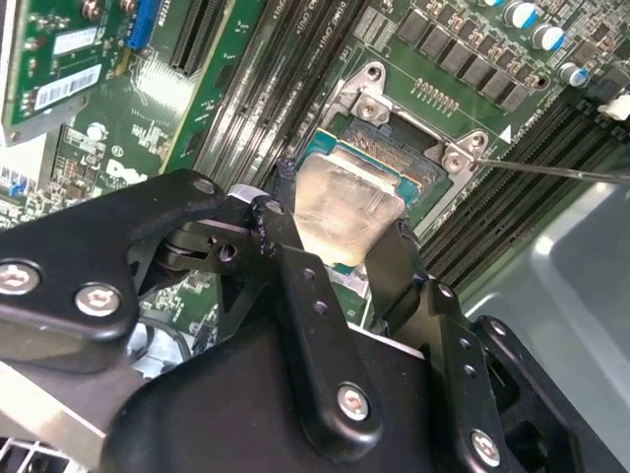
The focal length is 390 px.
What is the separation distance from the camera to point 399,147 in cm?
17.1

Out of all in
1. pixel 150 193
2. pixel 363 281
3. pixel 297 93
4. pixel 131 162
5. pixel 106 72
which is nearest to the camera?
pixel 150 193

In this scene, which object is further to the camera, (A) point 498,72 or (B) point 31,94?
(A) point 498,72

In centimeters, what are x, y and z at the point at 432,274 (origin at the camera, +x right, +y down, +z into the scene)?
(6.6, 2.2, 21.5)

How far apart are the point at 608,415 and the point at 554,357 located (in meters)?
0.030

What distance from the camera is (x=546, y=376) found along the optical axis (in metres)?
0.100

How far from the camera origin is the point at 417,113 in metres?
0.167

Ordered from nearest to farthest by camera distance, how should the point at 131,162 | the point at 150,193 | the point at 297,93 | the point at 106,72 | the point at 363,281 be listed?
the point at 150,193, the point at 106,72, the point at 297,93, the point at 131,162, the point at 363,281

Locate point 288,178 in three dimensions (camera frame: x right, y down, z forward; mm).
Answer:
(-8, -19, 135)

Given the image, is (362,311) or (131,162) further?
(362,311)

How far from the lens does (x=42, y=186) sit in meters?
0.187

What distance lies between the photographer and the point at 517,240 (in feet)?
0.660

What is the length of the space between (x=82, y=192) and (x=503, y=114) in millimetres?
198

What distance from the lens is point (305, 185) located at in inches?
5.55

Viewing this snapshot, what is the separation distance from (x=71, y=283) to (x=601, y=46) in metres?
0.192

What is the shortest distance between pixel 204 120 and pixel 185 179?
0.199ft

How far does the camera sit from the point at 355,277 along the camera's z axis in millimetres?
217

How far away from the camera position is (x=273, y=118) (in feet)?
0.550

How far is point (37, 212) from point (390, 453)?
0.692ft

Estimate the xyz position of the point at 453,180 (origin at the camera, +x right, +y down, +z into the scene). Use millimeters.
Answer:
(65, -25, 182)

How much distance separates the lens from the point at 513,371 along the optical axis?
0.325ft

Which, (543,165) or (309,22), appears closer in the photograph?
(309,22)

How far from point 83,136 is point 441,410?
0.596 ft
